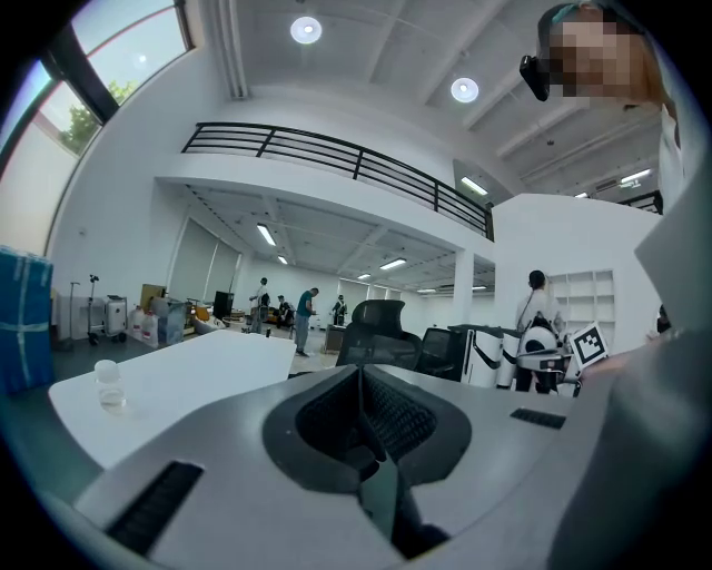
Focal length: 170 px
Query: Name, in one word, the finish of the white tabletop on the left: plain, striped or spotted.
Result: Plain
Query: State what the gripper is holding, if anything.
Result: The gripper doesn't appear to be holding anything.
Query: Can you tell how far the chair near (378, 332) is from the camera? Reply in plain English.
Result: Relative to the camera, the chair near (378, 332) sits at a depth of 0.81 metres.
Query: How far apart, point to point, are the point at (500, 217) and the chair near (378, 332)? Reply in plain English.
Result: The point at (500, 217) and the chair near (378, 332) are 4.00 metres apart.
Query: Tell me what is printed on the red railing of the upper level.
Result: The railing on the upper level is black, not red, and no print is visible on it.
